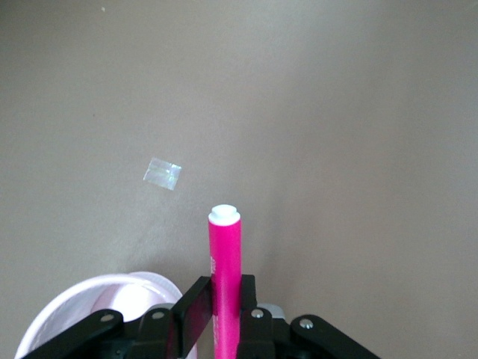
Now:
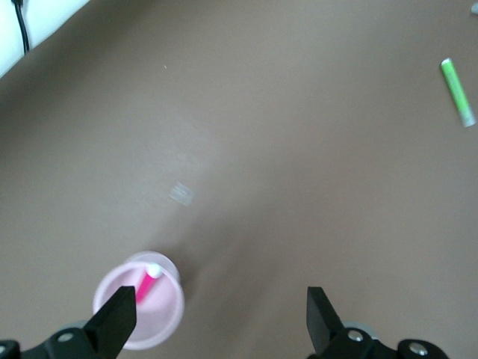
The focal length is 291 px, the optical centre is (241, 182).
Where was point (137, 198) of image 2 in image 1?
[97, 194]
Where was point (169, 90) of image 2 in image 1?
[117, 38]
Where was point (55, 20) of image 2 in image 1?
out of view
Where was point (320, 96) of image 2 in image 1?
[321, 14]
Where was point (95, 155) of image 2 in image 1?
[18, 143]
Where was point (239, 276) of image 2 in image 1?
[282, 280]
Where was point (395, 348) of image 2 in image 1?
on the gripper
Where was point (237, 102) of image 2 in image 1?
[216, 38]
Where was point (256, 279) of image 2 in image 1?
[309, 278]
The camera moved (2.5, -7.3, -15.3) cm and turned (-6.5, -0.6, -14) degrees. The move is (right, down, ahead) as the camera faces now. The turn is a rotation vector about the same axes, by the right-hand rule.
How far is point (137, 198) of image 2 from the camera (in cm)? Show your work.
Same point in image 1: (97, 194)
Lens distortion: small
Corrected for the turn = (97, 194) rotated by (6.5, 0.6, 14) degrees = (105, 126)
Shift in y = 126 − 198 = -72 px
Pixels from centre = 126 − 182 = -56 px
Depth = (focal length × move down − pixels from centre × move ahead) ÷ shift = (291 × (-7.3) − (-56) × (-15.3)) ÷ (-72) = (-2124.3 − 856.8) ÷ (-72) = -2981.1 ÷ (-72) = 41.4 cm
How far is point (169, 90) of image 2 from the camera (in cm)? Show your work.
Same point in image 1: (117, 38)
Lens distortion: small
Corrected for the turn = (117, 38) rotated by (6.5, 0.6, 14) degrees = (157, -33)
Shift in y = -33 − 90 = -123 px
Pixels from centre = -33 − 182 = -215 px
Depth = (focal length × move down − pixels from centre × move ahead) ÷ shift = (291 × (-7.3) − (-215) × (-15.3)) ÷ (-123) = (-2124.3 − 3289.5) ÷ (-123) = -5413.8 ÷ (-123) = 44.0 cm
